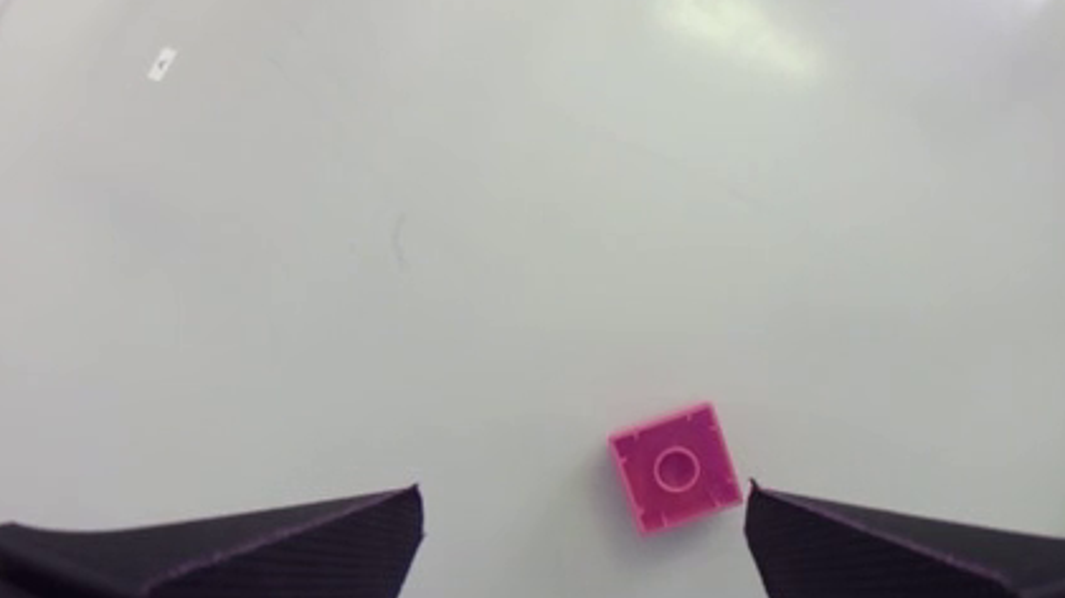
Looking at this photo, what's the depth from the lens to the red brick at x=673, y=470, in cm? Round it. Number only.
16

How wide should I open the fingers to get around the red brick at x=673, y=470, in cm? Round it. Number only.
3

